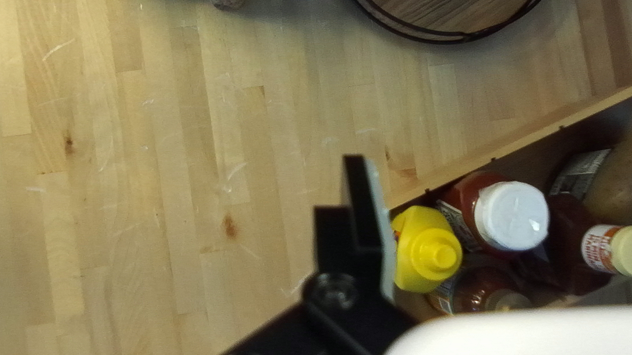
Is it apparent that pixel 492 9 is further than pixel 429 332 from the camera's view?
Yes

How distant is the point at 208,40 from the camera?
599 millimetres

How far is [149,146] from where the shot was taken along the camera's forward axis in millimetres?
588

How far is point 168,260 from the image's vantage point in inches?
23.04

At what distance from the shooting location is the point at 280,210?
1.968ft

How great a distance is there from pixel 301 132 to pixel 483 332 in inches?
20.48

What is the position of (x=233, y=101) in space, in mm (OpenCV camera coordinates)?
(-82, -75, 599)

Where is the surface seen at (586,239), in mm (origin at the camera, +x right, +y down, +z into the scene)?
(202, 46, 464)

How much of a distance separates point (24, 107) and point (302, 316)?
545mm

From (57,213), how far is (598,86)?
1.835ft

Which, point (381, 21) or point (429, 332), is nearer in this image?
point (429, 332)

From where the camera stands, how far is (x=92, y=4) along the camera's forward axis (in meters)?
0.588

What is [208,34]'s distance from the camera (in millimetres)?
600

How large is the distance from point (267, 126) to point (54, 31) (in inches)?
8.90

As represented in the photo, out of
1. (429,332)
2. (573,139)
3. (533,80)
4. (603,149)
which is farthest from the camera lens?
(533,80)

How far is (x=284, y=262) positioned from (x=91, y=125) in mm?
230

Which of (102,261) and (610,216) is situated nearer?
(610,216)

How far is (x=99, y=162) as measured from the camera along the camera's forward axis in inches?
22.91

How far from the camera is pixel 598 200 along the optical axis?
20.52 inches

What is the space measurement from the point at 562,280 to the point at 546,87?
22.8cm

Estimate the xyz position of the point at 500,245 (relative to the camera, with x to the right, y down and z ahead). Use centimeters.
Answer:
(13.7, 5.1, 46.1)

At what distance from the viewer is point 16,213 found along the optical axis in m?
0.571

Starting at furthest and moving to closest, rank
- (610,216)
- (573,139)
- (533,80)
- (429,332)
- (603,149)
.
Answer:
(533,80)
(573,139)
(603,149)
(610,216)
(429,332)
